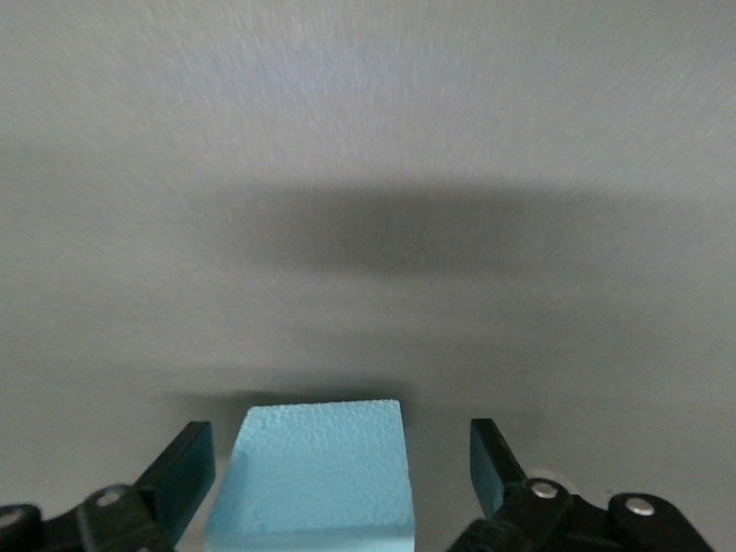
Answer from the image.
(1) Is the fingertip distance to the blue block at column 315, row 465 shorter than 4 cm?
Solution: Yes.
